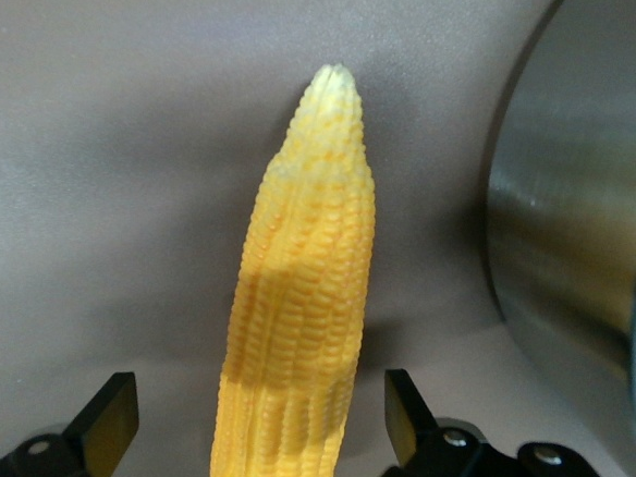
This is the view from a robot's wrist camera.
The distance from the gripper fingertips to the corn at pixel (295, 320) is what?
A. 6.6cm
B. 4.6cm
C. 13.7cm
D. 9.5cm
B

